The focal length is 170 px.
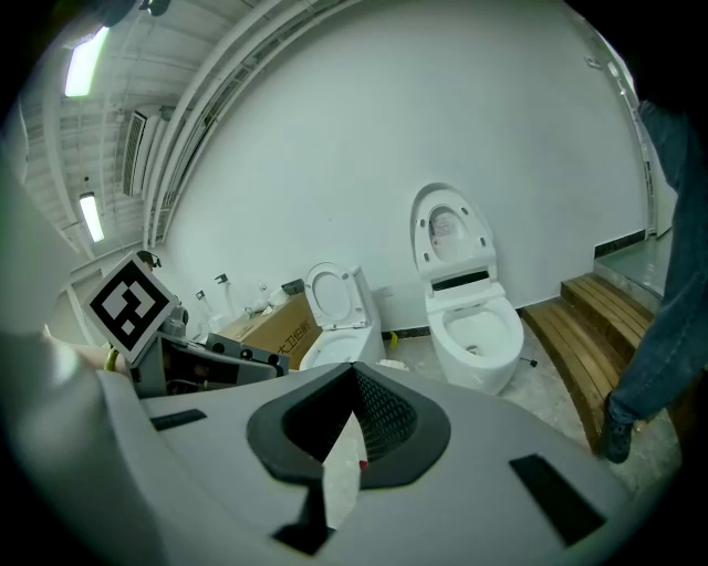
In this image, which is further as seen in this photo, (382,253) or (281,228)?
(281,228)

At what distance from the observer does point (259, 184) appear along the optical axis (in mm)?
1201

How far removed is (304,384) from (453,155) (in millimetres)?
1149

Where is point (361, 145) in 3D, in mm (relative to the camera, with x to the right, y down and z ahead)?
(51, -847, 863)

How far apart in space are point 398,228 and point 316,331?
95.8 cm

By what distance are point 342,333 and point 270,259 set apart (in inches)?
37.98

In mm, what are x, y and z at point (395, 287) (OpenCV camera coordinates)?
(297, 41, 1146)

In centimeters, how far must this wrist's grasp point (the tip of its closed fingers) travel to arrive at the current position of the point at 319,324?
100.7

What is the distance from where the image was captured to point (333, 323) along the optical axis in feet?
3.39

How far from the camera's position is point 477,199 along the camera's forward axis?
759 mm

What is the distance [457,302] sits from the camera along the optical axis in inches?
29.86

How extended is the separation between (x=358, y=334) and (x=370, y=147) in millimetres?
1129

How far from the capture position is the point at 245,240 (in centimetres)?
147.7

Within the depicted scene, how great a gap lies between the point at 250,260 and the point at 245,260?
0.10 meters

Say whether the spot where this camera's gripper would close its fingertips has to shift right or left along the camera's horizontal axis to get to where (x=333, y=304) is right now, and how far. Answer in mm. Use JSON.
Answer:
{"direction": "left", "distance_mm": 110}

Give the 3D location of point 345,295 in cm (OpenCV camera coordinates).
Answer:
(-4.1, 7.6, 92.8)

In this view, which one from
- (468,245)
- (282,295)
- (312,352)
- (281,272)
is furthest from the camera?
(281,272)

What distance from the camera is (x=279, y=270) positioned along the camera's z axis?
1.44m

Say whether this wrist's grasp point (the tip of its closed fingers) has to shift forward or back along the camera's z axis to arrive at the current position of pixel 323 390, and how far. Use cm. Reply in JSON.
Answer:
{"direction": "back", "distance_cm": 3.1}

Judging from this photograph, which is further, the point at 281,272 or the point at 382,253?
the point at 281,272

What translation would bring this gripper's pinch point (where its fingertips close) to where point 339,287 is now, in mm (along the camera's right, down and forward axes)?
(-72, -20, 829)

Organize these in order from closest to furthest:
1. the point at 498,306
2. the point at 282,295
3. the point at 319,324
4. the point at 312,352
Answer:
the point at 498,306
the point at 312,352
the point at 319,324
the point at 282,295

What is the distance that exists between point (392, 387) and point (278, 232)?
147.0cm

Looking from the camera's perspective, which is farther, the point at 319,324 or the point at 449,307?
the point at 319,324

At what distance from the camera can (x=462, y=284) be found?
29.66 inches

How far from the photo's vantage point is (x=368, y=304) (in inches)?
38.27

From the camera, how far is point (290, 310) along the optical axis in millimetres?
1121
